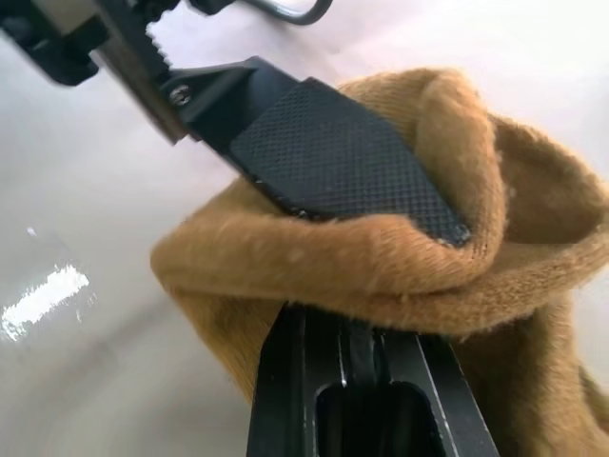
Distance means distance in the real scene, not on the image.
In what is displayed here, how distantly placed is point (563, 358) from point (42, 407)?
12.7 cm

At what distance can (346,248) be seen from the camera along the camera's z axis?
5.8 cm

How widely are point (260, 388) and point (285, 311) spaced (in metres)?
0.014

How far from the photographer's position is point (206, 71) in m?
0.095

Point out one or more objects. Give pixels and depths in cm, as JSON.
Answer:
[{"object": "sock", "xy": [284, 257], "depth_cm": 6.2}]

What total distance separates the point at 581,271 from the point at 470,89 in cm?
3.8

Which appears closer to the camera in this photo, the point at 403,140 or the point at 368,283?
the point at 368,283

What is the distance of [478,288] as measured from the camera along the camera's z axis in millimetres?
60

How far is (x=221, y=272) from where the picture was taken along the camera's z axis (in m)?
0.067

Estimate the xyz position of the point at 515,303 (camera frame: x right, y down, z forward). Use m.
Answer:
(0.035, 0.012, 0.060)

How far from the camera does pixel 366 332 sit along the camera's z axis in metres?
0.061

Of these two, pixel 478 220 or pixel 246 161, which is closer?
pixel 478 220

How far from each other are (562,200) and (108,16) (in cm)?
10.1

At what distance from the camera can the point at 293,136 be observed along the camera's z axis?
0.284ft

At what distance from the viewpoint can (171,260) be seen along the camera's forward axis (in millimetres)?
72

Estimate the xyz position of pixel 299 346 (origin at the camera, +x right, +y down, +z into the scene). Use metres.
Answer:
(0.000, 0.019, 0.062)

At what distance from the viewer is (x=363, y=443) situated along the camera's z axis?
6.2 cm
